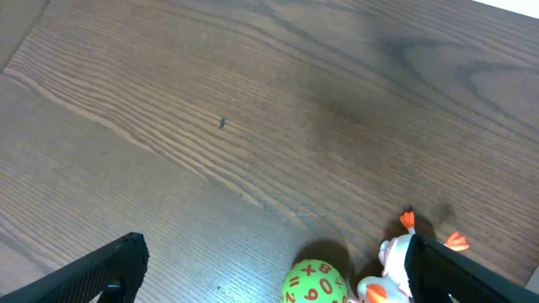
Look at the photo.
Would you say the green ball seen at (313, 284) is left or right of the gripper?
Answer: Right.
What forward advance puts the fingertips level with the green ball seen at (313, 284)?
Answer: 10 cm.
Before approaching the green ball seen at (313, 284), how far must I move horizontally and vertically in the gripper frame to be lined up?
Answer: 4 cm to the right and 15 cm down.
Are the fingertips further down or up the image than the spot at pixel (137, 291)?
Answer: Up.
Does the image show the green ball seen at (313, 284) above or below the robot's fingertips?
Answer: Below.
